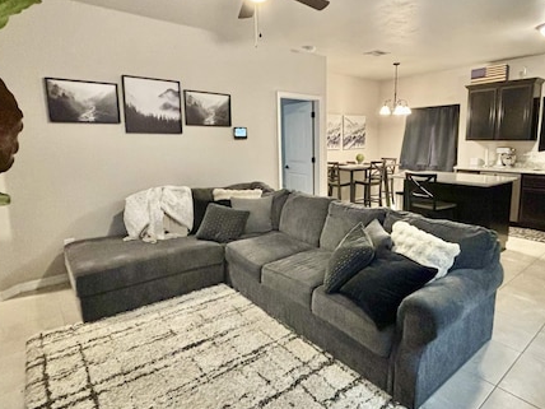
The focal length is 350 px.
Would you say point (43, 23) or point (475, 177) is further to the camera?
point (475, 177)

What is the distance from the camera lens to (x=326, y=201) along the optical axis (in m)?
3.09

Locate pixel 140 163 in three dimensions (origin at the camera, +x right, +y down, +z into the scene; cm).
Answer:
(-131, -42, 373)

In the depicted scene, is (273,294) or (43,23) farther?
(43,23)

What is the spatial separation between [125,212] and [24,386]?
1.63 metres

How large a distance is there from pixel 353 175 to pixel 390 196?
3.16ft

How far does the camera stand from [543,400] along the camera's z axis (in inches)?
68.9

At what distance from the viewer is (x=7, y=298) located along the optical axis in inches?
128

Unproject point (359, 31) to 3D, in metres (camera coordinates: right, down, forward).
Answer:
(0.98, -1.92, 3.72)

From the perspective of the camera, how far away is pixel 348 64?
5.40 metres

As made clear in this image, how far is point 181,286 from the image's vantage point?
121 inches

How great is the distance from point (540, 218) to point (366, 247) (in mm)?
4022

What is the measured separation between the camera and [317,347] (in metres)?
2.26

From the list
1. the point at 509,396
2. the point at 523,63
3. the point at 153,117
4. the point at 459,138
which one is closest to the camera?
the point at 509,396

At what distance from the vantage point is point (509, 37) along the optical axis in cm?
383

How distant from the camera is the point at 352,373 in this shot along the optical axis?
6.60ft

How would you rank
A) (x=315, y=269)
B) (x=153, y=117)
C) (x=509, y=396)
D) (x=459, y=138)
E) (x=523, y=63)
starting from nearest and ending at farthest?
1. (x=509, y=396)
2. (x=315, y=269)
3. (x=153, y=117)
4. (x=523, y=63)
5. (x=459, y=138)

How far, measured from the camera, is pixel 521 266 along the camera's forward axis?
3.39 meters

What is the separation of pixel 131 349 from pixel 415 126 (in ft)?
19.7

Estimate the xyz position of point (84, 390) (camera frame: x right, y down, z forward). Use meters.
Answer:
(-0.99, 0.99, 2.06)

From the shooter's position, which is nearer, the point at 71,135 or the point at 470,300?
the point at 470,300

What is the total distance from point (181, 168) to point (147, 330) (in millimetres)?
1888

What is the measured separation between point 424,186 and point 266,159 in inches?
78.0
